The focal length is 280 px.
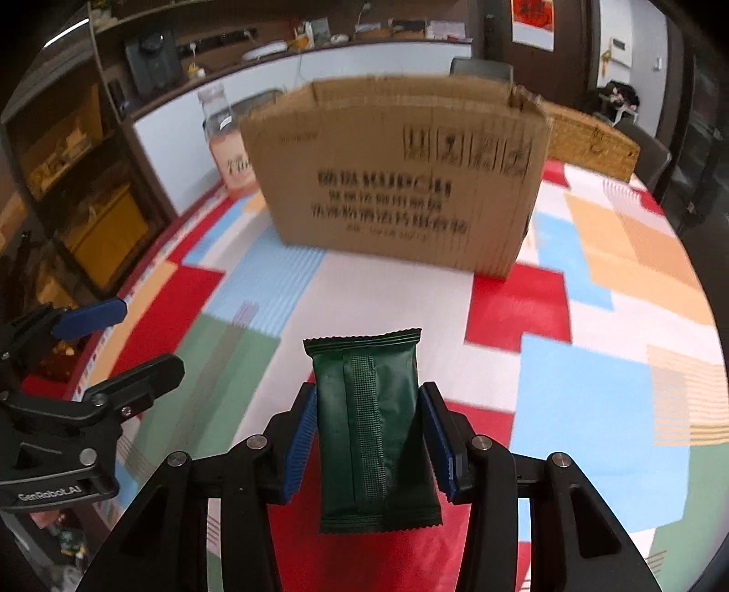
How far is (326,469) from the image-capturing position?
10.2cm

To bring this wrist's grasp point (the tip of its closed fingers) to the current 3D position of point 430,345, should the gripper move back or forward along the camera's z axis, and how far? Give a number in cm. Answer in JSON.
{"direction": "forward", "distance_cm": 8.1}

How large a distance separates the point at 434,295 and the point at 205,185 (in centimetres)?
108.4

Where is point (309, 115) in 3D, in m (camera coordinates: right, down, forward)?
(-0.041, -0.137, 0.156)

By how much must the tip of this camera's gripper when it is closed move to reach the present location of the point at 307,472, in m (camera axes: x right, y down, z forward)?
(-0.042, 0.070, 0.035)

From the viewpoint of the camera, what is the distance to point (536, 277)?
0.771 feet

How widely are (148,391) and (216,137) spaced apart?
0.377m

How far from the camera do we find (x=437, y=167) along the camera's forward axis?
0.166m

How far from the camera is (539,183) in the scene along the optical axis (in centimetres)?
14.9

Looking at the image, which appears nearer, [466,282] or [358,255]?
[466,282]

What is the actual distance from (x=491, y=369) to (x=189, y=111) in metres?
1.197

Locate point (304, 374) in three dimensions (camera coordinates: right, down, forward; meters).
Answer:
(-0.049, 0.046, 0.207)

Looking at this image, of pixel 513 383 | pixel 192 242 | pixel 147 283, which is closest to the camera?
pixel 513 383

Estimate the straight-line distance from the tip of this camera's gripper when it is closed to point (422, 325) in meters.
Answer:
0.103

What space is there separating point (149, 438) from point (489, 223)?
34.5cm

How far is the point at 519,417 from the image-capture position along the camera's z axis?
0.167 m

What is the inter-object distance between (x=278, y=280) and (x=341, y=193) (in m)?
0.109

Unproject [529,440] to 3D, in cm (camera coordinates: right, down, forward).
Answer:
(11.1, 8.7, 15.7)

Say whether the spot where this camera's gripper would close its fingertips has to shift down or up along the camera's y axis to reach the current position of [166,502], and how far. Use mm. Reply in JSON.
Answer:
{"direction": "down", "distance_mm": 17}

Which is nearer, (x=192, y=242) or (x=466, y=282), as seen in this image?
(x=466, y=282)

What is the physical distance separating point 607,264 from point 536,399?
0.205 meters

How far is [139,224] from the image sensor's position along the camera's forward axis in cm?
80.0

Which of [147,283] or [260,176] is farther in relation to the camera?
[147,283]

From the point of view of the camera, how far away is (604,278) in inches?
8.86

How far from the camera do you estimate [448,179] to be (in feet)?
0.563

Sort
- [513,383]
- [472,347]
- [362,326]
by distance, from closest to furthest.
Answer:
[513,383] → [472,347] → [362,326]

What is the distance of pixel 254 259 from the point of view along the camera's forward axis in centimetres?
29.2
